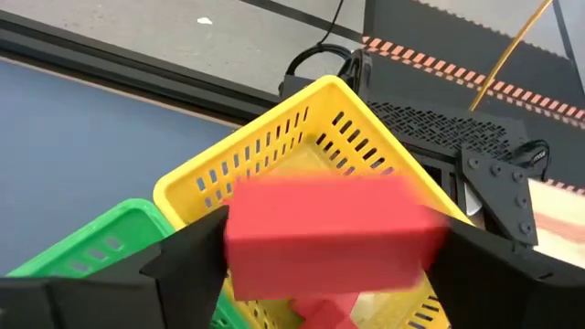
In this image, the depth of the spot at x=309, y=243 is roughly 3 inches.
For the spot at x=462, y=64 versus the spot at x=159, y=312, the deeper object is the spot at x=462, y=64.
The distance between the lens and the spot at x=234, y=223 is 3 inches.
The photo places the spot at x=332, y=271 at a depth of 3 inches.
